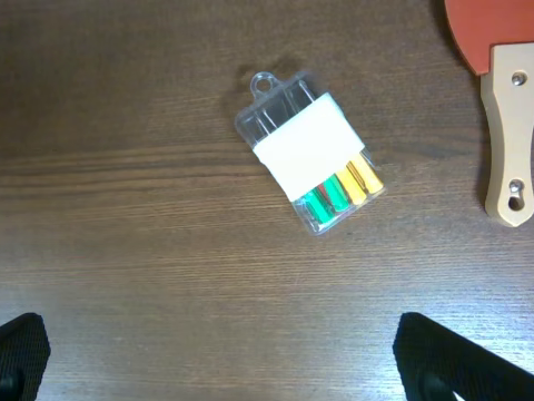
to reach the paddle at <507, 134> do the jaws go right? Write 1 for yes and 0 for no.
1

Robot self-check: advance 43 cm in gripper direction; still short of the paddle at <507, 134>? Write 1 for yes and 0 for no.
0

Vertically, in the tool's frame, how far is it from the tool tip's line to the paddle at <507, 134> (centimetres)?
0.7 cm up

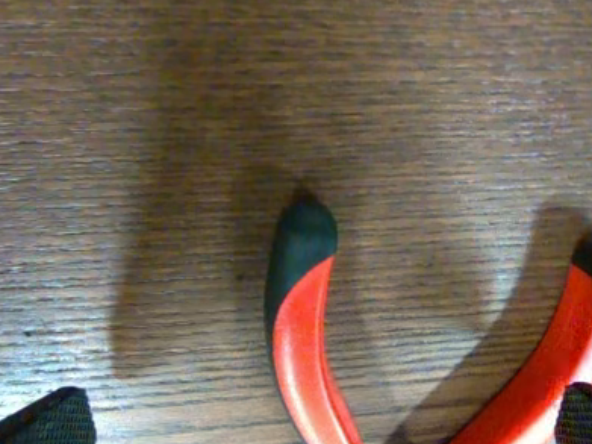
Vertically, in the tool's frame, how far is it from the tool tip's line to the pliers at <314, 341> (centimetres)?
1.4 cm up

